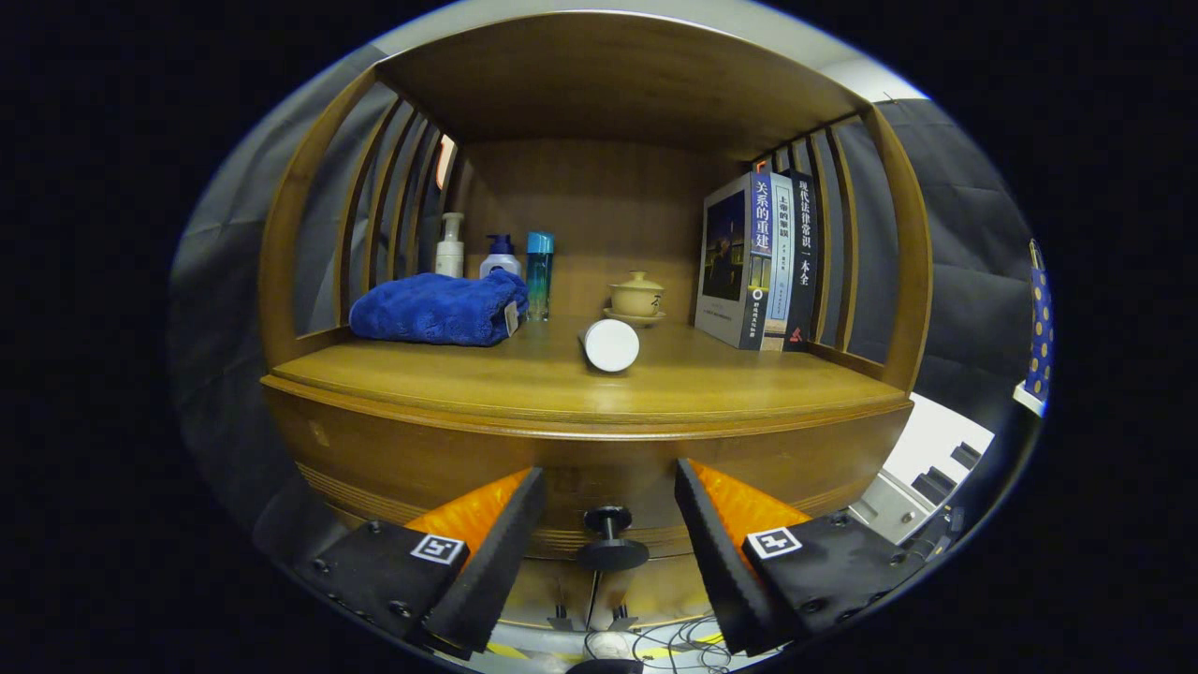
How wide is the white cylinder @ (x=609, y=340) from the gripper's point of view?
Answer: That'd be about 4.0 centimetres.
Which sits closer to the camera, the blue towel @ (x=426, y=307) or the white cylinder @ (x=609, y=340), in this frame?
Answer: Closer: the white cylinder
